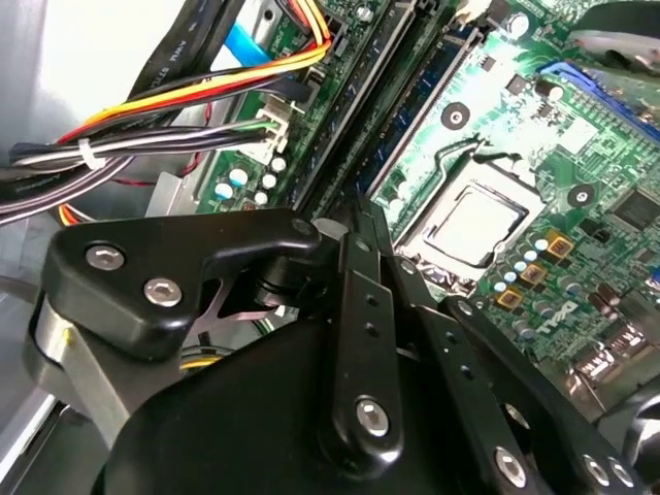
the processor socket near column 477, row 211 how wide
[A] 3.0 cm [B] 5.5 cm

[B] 5.5 cm

